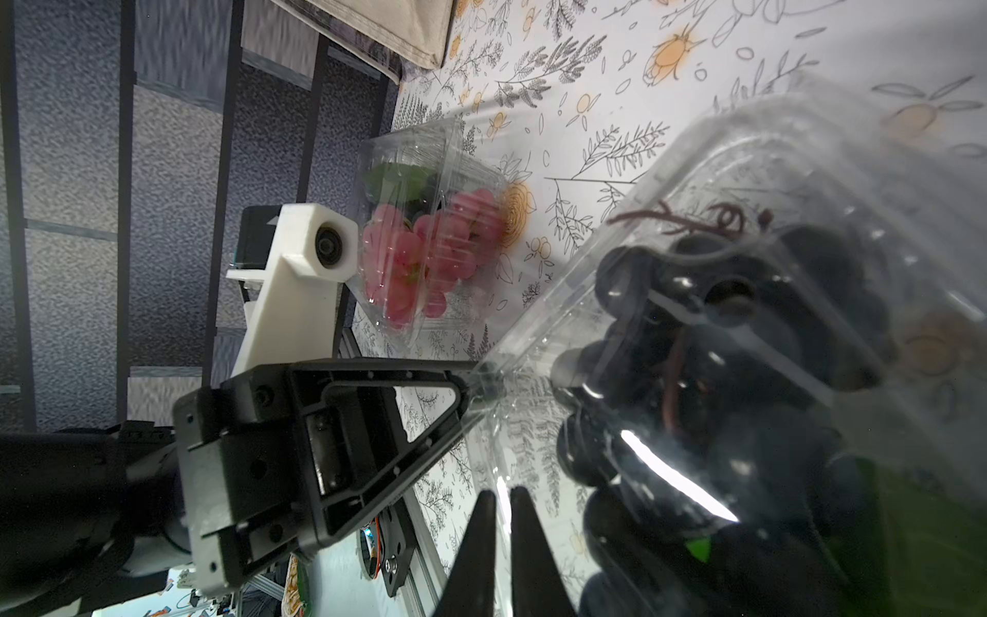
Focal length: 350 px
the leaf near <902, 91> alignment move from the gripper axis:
Right: 0.11 metres, up: 0.10 metres
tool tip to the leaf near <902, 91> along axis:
0.05 metres
